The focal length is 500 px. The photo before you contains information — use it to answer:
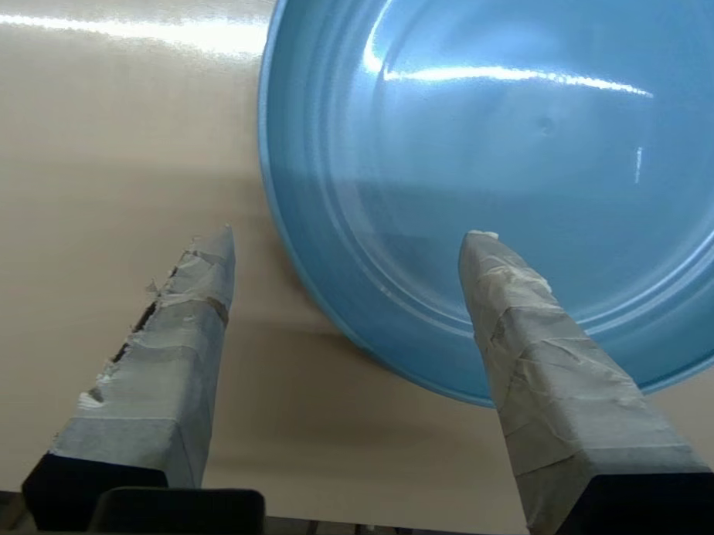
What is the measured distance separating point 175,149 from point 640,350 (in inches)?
7.30

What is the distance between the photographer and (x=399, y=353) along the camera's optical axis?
176 millimetres

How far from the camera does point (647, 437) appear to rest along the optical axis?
6.9cm

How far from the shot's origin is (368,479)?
0.734 feet

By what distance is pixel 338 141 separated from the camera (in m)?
0.179

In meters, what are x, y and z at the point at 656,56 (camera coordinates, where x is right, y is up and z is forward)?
(0.103, 0.073, 0.184)

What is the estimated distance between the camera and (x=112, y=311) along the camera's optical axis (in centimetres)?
19.4

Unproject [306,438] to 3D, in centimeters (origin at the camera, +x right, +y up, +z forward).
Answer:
(-2.2, -7.5, 21.6)

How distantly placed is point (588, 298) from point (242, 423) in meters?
0.149

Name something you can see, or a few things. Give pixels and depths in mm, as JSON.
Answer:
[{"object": "plate", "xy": [507, 146], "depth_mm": 187}]

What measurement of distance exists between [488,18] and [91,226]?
16.3cm

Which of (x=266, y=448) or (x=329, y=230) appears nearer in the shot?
(x=329, y=230)

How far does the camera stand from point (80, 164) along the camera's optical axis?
0.584ft

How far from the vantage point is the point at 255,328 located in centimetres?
20.1

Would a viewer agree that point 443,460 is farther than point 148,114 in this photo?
Yes

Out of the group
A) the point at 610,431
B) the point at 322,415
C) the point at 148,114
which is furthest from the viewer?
the point at 322,415

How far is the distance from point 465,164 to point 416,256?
38 millimetres

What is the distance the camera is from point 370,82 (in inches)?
6.95
